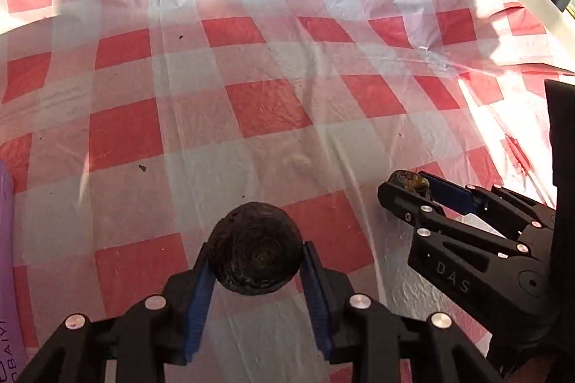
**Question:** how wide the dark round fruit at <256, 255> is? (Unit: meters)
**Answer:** That'd be about 0.039m.

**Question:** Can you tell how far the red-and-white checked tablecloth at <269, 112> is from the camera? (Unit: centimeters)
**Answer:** That's 21.2cm.

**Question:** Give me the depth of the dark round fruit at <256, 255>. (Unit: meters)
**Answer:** Looks like 0.102m.

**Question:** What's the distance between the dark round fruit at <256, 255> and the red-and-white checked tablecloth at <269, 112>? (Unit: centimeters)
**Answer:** Looks like 13.8cm.

